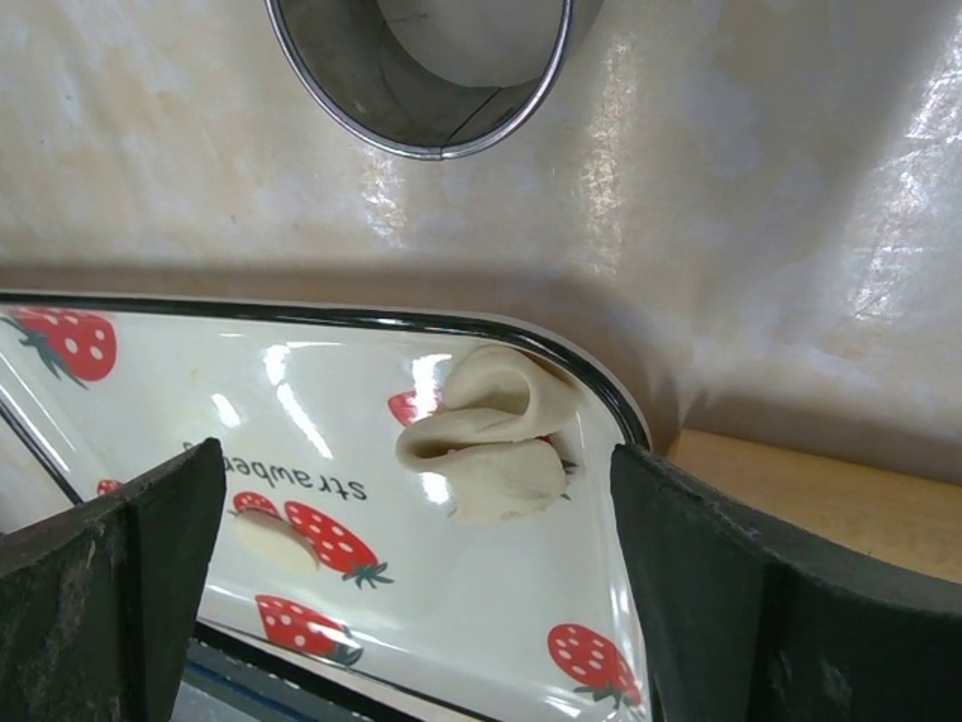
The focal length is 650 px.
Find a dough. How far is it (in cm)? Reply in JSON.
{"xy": [263, 530], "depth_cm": 33.4}
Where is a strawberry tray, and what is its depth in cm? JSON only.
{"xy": [480, 615], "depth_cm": 30.9}
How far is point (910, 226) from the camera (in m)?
0.133
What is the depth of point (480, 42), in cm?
14.6
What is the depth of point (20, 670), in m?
0.073
